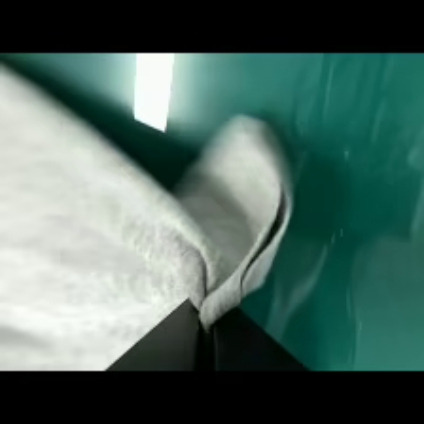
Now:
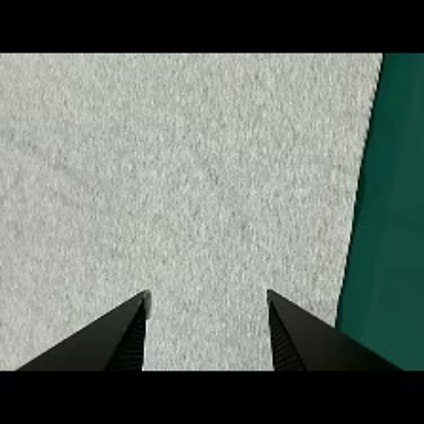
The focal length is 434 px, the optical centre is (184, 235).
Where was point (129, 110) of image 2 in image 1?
out of view
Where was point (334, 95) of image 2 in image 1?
out of view
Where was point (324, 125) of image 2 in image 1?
out of view
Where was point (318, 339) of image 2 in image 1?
on the gripper
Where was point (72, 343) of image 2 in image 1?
on the gripper
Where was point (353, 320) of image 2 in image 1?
out of view
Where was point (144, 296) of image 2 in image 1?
on the gripper
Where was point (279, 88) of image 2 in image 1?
out of view
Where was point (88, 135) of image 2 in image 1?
out of view
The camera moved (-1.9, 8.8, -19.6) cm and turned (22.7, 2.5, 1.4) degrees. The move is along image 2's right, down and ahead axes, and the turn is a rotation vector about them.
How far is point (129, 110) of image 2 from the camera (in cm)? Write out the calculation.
Match in image 1: out of view, so can't triangulate
Depth ≈ 37.9 cm
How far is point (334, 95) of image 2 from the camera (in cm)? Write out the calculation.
Match in image 1: out of view, so can't triangulate
Depth ≈ 33.9 cm
